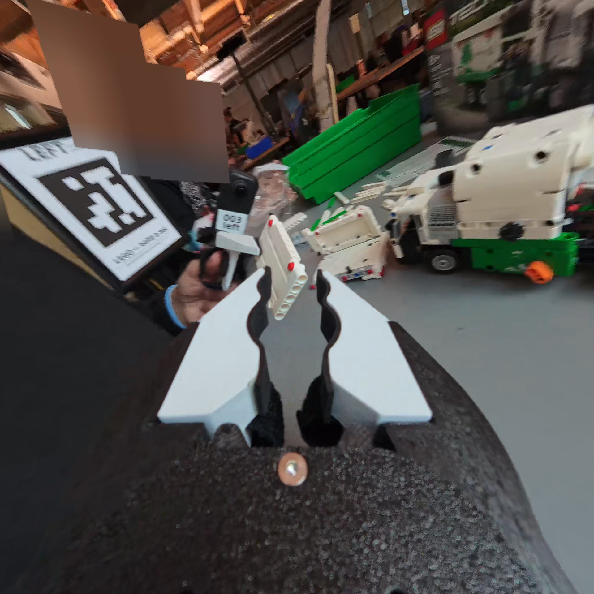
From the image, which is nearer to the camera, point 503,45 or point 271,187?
point 503,45

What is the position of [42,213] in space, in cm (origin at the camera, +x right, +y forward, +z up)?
(-43.9, 43.0, 14.3)

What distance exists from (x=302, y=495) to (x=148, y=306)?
0.390 metres

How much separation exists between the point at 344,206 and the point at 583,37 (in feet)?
1.093

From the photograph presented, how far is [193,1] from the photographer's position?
4.050m

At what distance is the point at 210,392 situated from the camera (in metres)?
0.069

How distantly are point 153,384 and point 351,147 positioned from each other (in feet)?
1.898

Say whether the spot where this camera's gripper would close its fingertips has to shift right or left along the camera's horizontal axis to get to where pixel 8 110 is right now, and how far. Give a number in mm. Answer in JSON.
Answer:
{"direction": "left", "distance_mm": 2792}

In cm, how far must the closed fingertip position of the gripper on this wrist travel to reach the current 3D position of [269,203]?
54.2

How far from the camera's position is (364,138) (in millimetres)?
513

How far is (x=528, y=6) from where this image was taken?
0.305 m

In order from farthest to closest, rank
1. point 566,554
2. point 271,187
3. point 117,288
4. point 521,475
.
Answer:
point 271,187, point 117,288, point 521,475, point 566,554

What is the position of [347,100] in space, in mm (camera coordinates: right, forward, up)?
(847, 4171, 3296)

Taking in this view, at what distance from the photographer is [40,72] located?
133.37 inches

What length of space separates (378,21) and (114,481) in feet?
24.168

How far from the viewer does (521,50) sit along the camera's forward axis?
0.334 meters

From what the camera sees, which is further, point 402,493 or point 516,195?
point 516,195

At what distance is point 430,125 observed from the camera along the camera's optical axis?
59.3 centimetres

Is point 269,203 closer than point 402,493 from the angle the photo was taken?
No

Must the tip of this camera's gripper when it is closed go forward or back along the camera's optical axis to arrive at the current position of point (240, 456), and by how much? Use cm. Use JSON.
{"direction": "back", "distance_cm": 10.1}

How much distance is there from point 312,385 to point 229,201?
25.1 cm

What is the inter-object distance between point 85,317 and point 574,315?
1.323ft

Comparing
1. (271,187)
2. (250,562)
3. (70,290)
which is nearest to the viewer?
(250,562)

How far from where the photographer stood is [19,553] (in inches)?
5.22

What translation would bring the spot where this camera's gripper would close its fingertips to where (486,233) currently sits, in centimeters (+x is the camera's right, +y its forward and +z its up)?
(14.2, 3.3, 3.2)

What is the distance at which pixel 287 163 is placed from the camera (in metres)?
0.688

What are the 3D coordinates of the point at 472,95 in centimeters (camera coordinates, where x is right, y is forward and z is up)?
(29.3, 41.6, 33.6)
